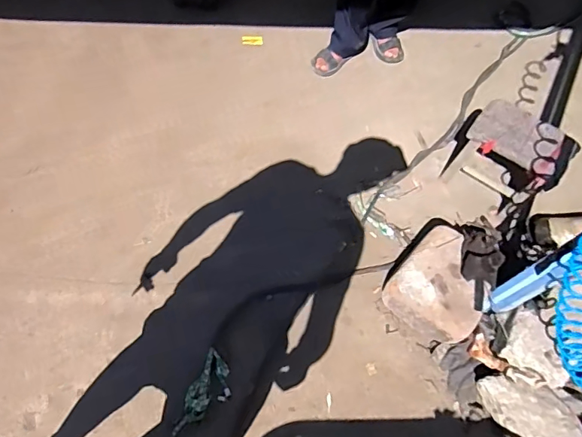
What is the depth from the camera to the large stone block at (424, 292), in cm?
128.2
